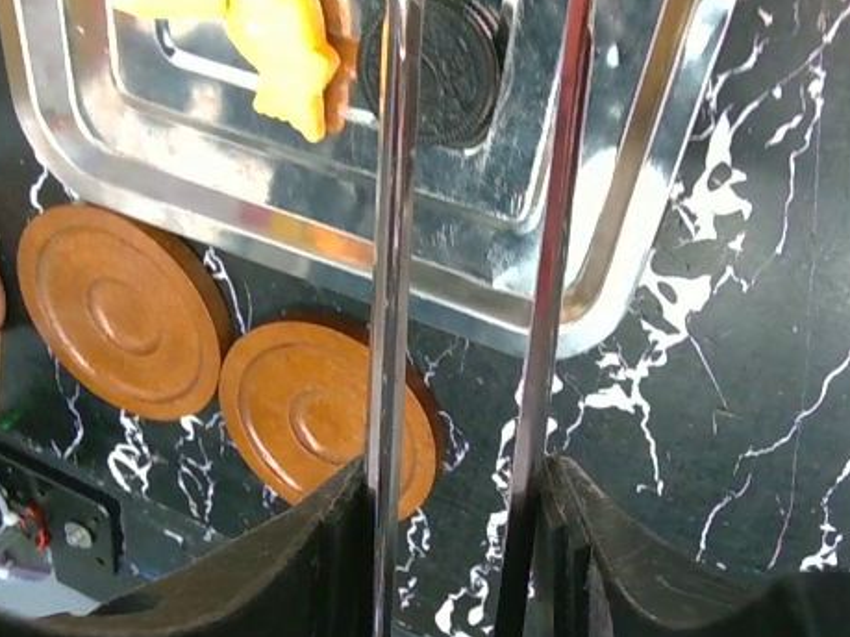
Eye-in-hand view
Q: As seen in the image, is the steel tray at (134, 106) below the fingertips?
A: no
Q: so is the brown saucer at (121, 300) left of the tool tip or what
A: yes
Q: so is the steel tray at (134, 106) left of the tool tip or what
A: yes
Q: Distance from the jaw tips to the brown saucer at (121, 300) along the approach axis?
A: 163 millimetres
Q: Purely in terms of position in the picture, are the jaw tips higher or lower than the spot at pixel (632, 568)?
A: higher
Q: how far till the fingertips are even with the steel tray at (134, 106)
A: 187 millimetres
